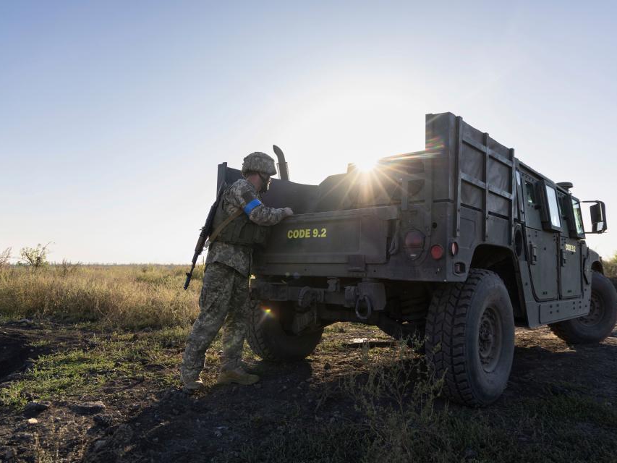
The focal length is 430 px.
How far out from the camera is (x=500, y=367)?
146 inches

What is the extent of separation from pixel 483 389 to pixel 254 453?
6.05 ft

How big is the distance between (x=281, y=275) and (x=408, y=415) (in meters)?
1.77

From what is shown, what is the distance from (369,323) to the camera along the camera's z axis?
3850 millimetres

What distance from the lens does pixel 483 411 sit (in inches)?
133

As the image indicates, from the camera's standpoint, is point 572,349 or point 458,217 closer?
point 458,217

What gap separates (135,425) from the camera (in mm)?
3009

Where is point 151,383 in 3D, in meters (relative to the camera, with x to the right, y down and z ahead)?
(-1.45, 1.40, 4.01)

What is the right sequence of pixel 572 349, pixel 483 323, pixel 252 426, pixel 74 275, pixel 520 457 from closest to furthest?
pixel 520 457 → pixel 252 426 → pixel 483 323 → pixel 572 349 → pixel 74 275

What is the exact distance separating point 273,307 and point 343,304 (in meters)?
1.19

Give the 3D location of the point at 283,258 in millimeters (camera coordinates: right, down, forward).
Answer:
(-236, 254, 4075)

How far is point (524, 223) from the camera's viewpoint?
15.0 feet

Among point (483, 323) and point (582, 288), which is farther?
point (582, 288)

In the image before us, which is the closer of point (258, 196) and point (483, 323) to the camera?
point (483, 323)

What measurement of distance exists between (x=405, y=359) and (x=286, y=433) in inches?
97.5

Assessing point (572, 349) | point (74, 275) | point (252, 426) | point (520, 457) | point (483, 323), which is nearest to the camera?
point (520, 457)

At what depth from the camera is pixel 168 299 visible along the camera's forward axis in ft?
26.4

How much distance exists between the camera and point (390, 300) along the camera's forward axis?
13.2ft

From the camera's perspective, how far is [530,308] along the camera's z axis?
4404 millimetres

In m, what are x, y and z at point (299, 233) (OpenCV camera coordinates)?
(-0.09, 0.02, 4.00)

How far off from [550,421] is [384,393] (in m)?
1.24

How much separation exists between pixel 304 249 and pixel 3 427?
2529 millimetres

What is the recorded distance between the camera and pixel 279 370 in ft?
14.8
